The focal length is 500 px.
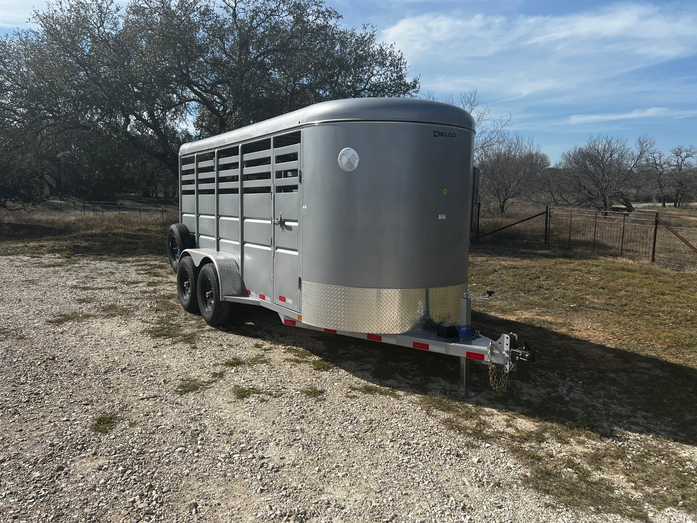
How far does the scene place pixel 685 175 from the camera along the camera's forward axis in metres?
36.6

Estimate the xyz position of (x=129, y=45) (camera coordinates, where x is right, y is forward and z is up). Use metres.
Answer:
(-7.15, 16.22, 7.04)

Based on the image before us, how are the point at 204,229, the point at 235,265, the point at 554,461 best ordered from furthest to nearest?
the point at 204,229
the point at 235,265
the point at 554,461

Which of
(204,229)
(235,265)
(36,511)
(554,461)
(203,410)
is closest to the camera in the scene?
(36,511)

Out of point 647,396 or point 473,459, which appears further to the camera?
point 647,396

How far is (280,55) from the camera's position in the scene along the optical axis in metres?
17.7

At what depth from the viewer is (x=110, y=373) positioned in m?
5.17

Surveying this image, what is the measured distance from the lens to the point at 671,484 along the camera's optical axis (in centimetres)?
333

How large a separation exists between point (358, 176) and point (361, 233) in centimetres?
54

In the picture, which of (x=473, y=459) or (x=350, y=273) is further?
(x=350, y=273)

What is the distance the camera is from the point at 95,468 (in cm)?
341

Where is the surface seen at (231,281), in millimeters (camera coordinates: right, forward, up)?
(-1527, 6492, -267)

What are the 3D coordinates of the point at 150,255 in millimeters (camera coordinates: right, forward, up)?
(-5564, 13961, 174)

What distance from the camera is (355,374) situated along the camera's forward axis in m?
5.29

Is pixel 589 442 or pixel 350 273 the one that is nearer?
pixel 589 442

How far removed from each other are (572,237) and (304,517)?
695 inches

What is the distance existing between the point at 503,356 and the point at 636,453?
3.83ft

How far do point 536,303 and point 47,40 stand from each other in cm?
1649

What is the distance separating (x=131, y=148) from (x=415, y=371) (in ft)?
52.6

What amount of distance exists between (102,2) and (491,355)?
58.5 feet

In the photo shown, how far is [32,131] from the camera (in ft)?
52.8

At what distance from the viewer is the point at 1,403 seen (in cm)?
442

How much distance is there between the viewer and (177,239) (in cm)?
845
